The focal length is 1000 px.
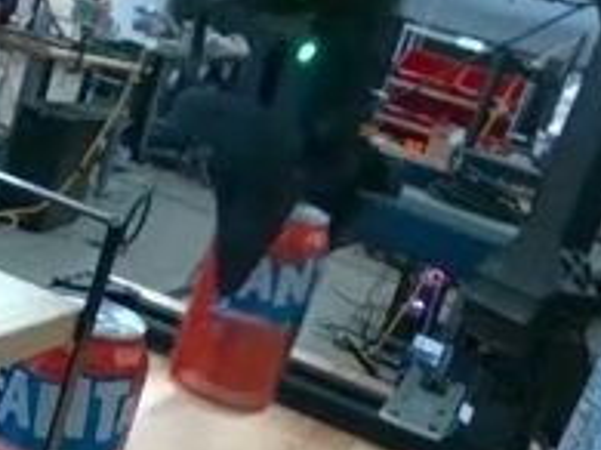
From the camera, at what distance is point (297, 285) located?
58.3cm

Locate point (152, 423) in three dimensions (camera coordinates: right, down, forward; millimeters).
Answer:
(-100, 134, 660)

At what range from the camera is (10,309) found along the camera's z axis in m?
0.317

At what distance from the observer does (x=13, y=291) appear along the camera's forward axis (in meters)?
0.337

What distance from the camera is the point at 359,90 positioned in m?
0.553

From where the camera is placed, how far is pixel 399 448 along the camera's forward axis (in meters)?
0.775

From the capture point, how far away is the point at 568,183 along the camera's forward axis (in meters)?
0.740

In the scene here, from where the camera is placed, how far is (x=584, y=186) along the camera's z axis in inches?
28.88

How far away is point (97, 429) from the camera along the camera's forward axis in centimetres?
41.1

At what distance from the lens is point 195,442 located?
0.655m
